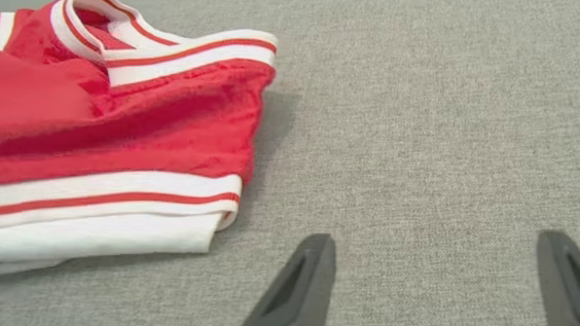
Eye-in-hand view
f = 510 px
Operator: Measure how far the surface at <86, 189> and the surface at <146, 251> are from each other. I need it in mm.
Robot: 32 millimetres
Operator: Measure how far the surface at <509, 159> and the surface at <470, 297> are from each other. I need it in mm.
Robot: 65 millimetres
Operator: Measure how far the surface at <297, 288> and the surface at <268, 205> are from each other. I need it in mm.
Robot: 117 millimetres
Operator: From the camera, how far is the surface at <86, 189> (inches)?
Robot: 8.3 inches
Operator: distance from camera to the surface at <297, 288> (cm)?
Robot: 9.1 centimetres
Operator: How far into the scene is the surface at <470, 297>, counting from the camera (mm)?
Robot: 156 millimetres
